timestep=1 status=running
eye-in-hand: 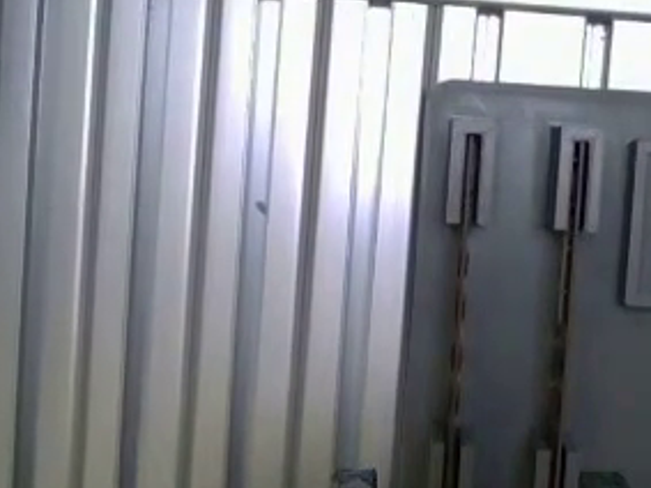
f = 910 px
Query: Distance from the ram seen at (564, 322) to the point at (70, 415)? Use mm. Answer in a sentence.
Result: That's roughly 183 mm.
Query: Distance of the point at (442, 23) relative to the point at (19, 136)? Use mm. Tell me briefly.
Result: ~158 mm
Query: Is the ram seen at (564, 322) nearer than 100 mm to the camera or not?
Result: no
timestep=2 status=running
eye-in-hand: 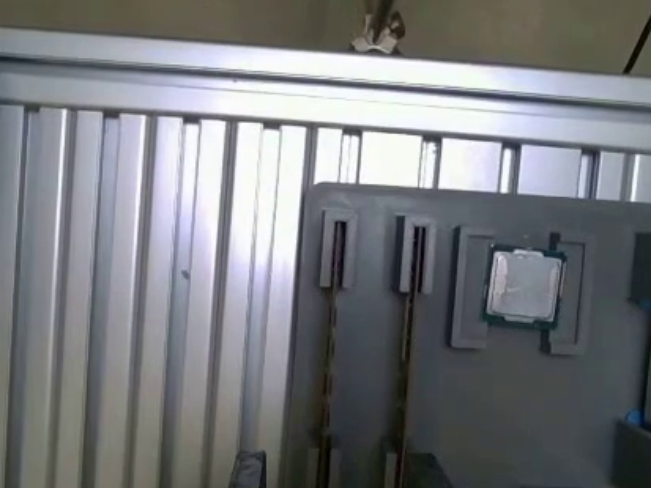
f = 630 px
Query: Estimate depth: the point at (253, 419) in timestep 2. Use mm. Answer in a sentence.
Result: It's about 307 mm away.
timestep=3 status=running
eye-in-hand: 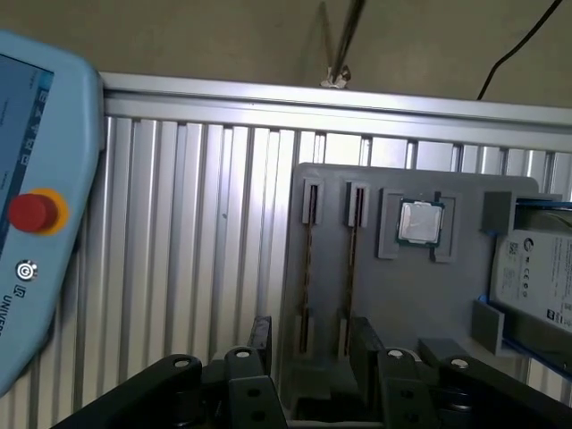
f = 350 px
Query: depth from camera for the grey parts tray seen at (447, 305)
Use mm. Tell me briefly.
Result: Somewhere near 299 mm.
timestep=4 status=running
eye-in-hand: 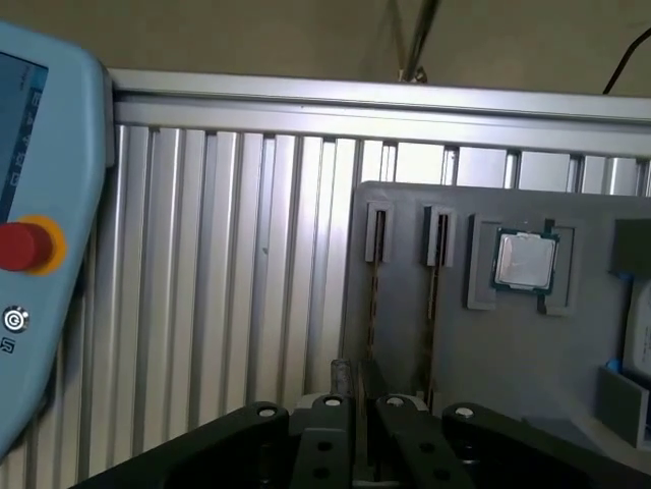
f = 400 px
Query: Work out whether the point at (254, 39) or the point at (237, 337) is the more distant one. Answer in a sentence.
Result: The more distant is the point at (254, 39).
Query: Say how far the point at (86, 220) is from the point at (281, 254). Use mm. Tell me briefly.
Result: Roughly 122 mm in a straight line.
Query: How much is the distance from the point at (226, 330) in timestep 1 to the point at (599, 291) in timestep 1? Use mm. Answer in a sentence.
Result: They're about 135 mm apart.
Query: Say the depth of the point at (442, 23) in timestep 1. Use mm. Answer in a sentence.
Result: It's about 321 mm away.
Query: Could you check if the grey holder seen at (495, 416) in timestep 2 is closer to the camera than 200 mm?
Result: no
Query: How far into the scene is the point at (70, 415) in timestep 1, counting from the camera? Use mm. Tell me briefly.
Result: Around 346 mm.
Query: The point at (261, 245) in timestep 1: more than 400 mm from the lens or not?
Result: no
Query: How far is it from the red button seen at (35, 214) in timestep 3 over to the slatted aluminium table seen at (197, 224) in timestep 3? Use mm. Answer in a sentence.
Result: My estimate is 118 mm.
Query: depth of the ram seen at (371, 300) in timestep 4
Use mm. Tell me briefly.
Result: Looks like 258 mm.
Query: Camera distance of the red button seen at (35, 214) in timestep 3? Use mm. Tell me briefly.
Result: 254 mm or so.
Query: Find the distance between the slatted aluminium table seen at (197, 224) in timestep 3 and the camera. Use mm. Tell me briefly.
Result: About 305 mm.
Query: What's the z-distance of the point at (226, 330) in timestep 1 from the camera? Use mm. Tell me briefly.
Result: Somewhere near 338 mm.
